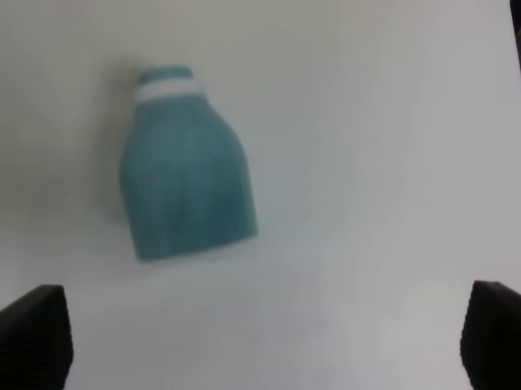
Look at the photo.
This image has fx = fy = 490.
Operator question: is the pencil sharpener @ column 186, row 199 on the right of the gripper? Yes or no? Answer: No
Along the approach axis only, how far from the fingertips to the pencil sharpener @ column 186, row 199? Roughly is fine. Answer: Approx. 10 centimetres
